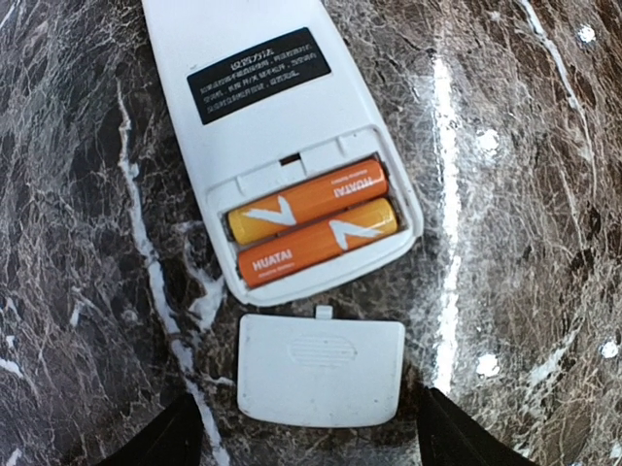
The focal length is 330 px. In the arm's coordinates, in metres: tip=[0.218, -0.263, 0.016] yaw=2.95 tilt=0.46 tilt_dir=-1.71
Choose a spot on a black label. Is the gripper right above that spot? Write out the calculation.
Black label: pixel (288, 60)
Spot straight below the gripper: (310, 410)
Gap right in the picture ≈ -0.003 m
Gap up in the picture ≈ 0.100 m
Picture right, in the arm's axes = (cos(yaw), sin(yaw)) = (cos(2.95), sin(2.95)) = (-0.982, 0.190)
Picture up, in the arm's axes = (-sin(yaw), cos(yaw)) = (-0.190, -0.982)
Move = gap right * picture right + gap up * picture up = -0.003 * (-0.982, 0.190) + 0.100 * (-0.190, -0.982) = (-0.016, -0.099) m
Goal = tip + move = (0.218, -0.263) + (-0.016, -0.099) = (0.202, -0.362) m
Distance to move = sqrt((-0.016)^2 + (-0.099)^2) = 0.100 m
Lined up (within 0.02 m)? 0.100 >= 0.02, so no
